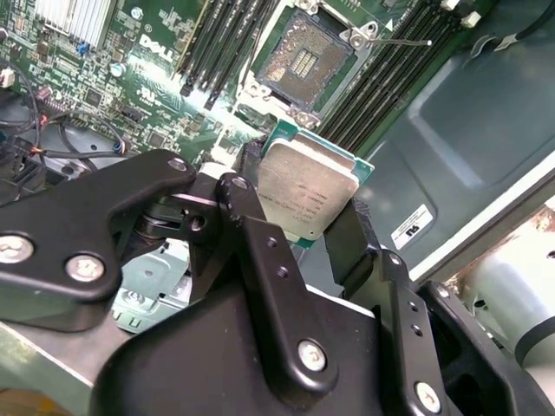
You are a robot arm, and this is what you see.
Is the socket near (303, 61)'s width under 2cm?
No.
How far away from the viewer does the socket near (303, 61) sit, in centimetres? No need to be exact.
26cm.
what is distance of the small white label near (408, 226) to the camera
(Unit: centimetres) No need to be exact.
22cm.
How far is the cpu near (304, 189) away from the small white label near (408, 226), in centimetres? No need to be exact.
10cm.
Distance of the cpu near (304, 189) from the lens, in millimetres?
147mm.
